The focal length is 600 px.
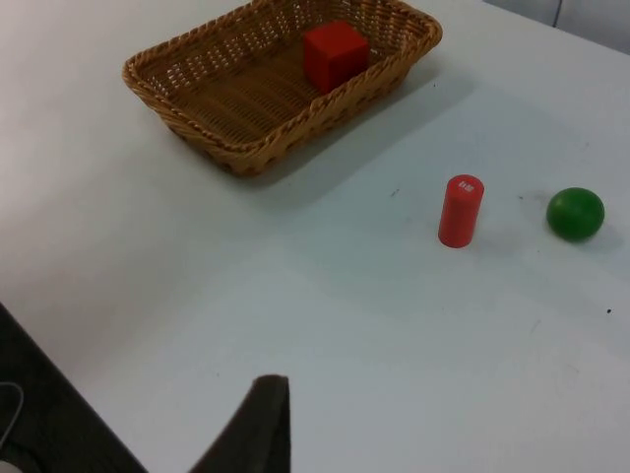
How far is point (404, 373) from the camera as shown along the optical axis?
16.91 inches

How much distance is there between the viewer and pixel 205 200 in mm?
551

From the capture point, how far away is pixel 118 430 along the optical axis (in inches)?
16.03

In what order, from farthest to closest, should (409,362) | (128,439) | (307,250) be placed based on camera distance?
(307,250) > (409,362) > (128,439)

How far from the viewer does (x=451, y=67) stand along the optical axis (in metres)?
0.679

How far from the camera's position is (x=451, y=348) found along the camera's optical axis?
442 mm

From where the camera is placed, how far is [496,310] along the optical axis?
0.463m

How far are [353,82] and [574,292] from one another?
0.883ft

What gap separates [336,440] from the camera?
15.67 inches

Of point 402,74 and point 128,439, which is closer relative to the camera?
point 128,439

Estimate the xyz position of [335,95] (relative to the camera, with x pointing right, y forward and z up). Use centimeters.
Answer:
(1.9, 55.4, 14.6)

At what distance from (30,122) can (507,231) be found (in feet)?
1.608

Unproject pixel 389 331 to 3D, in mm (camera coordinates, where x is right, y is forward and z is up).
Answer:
(57, 453, -59)

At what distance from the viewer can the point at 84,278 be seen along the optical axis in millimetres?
494

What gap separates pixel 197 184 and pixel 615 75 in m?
0.468

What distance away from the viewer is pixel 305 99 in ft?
2.047

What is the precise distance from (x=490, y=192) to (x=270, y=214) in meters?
0.201

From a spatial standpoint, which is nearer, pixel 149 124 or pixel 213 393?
pixel 213 393

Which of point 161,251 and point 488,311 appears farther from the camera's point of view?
point 161,251

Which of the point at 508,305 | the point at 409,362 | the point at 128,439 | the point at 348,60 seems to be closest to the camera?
the point at 128,439

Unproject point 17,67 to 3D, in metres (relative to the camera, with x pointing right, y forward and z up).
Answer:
(-0.343, 0.700, 0.215)

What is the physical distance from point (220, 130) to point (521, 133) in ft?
0.977

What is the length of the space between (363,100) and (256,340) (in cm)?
28.6
